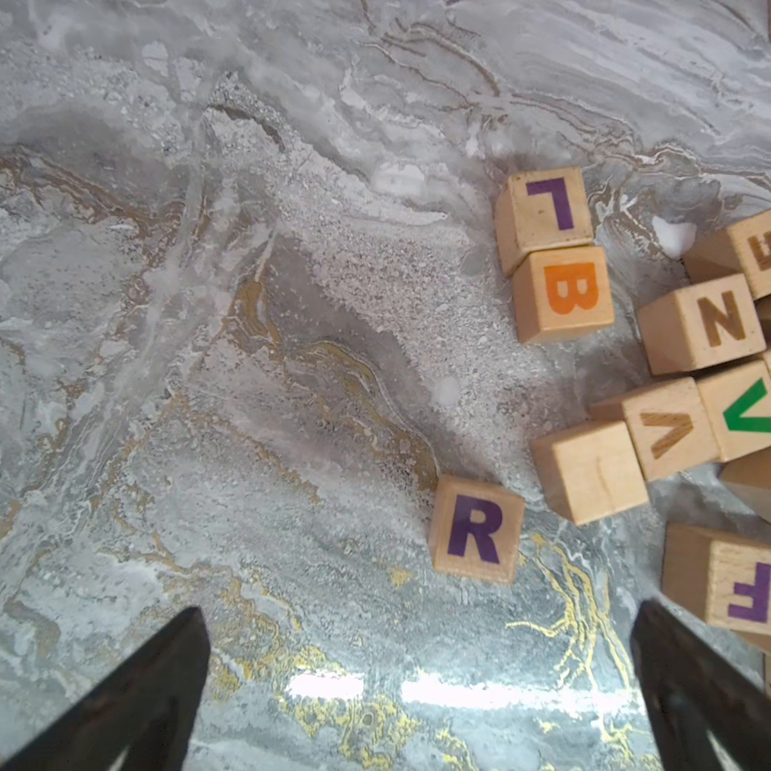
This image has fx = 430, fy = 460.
<question>For alignment with the blank block at <589, 469>, would you move the gripper left or right?</question>
<answer>The blank block at <589, 469> lies to the gripper's right.</answer>
<question>The blank block at <589, 469>: still ahead of the fingertips after they advance 1.5 inches in the direction they face?</question>
<answer>yes</answer>
